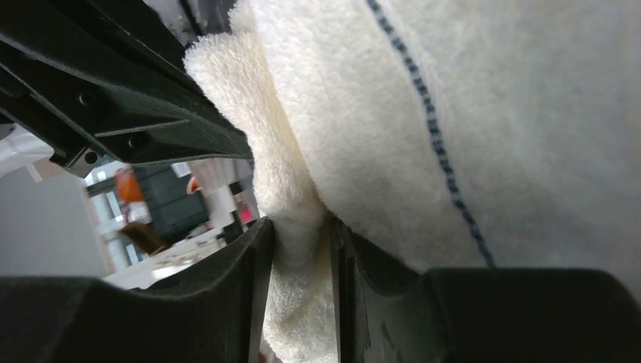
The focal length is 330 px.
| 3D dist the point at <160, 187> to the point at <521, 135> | 257.6 cm. |
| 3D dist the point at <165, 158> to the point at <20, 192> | 304.1 cm. |
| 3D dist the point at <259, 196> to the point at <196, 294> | 6.8 cm. |
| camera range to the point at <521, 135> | 6.3 cm. |
